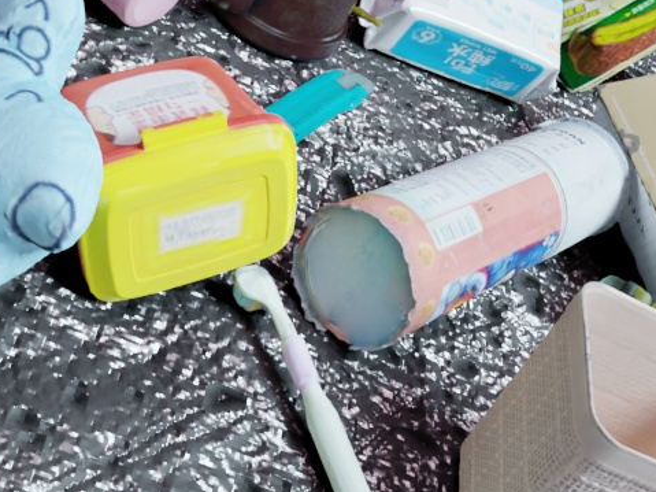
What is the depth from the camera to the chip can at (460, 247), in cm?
64.0
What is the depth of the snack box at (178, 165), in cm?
52.4
